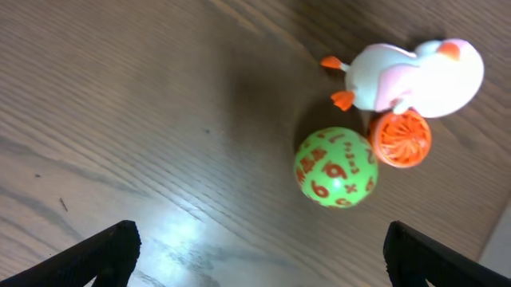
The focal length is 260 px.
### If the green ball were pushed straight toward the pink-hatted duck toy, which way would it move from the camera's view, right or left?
Right

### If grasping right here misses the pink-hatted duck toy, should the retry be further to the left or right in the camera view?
Right

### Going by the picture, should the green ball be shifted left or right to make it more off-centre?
Right

